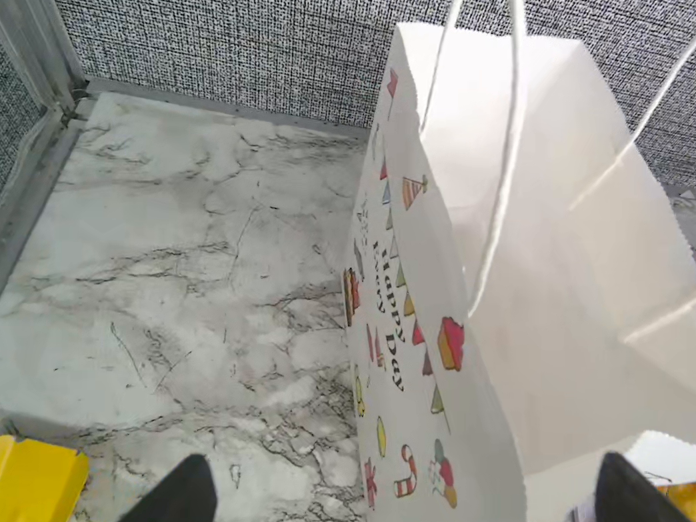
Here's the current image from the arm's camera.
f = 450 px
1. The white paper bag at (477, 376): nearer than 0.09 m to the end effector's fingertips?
Yes.
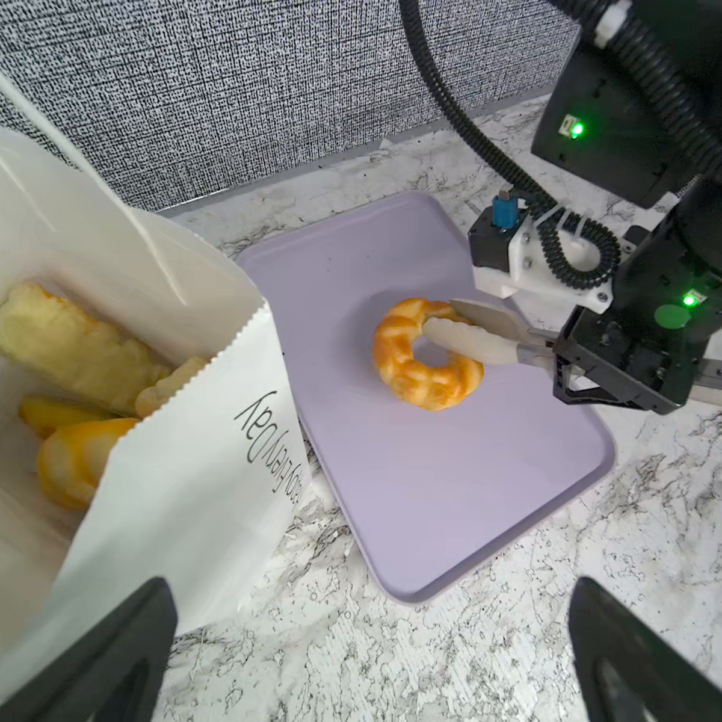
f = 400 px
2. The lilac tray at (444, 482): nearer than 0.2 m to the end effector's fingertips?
No.
